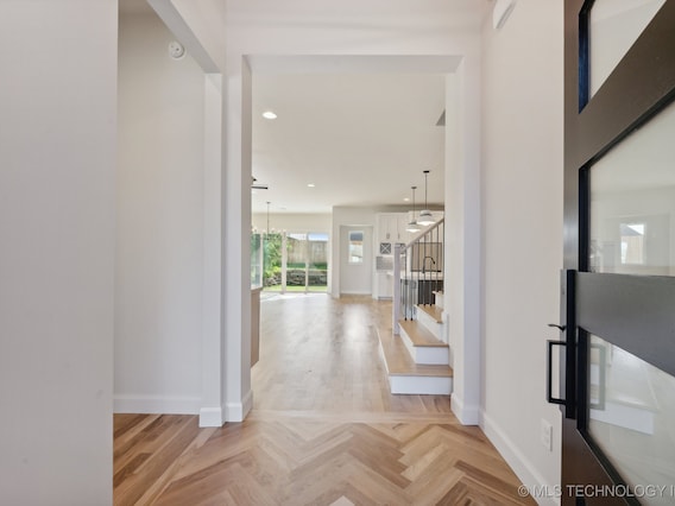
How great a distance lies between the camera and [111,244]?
3.96 feet

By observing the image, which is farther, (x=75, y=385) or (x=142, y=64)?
(x=142, y=64)

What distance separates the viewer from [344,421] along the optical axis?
2.23 metres

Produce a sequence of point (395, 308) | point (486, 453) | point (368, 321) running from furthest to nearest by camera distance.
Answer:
point (368, 321), point (395, 308), point (486, 453)

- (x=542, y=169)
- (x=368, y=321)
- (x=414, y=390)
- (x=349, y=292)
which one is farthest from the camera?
(x=349, y=292)

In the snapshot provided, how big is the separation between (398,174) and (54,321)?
19.0ft

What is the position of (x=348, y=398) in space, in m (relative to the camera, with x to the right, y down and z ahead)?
(0.10, 1.20, 2.61)

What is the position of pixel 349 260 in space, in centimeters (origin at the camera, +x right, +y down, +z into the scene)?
(44, 25, 1034)

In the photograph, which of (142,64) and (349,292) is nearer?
(142,64)

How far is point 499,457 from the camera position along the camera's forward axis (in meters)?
1.76

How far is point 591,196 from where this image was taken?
86 centimetres

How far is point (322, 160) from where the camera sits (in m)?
5.46

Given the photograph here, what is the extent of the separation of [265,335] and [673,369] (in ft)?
16.0

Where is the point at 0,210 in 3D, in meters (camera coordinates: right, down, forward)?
(-0.86, -0.11, 0.86)

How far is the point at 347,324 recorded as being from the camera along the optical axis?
5.72 meters

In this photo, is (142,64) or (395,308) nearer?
(142,64)

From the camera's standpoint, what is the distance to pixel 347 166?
5748mm

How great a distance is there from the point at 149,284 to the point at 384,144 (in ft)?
11.5

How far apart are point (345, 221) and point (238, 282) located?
778cm

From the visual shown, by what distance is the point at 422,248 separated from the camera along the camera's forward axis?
323 inches

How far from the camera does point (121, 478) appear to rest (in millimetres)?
1715

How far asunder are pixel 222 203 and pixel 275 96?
173 centimetres

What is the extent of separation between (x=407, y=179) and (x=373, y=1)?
178 inches
